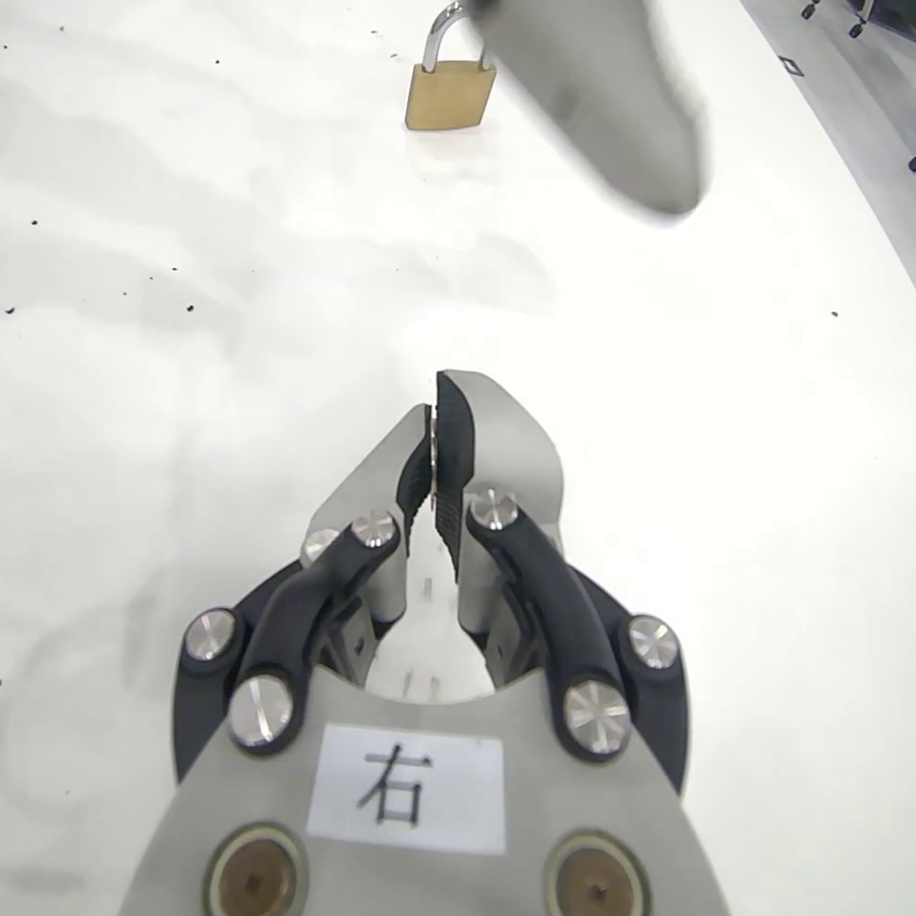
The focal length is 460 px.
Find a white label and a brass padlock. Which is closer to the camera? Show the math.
White label: at (404, 769), depth ≈ 5.5 cm
Brass padlock: at (447, 97), depth ≈ 24.0 cm
Depths: 5.5 < 24.0
Closer: white label
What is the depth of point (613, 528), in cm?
18.5
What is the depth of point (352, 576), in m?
0.07
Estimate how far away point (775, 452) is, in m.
0.21
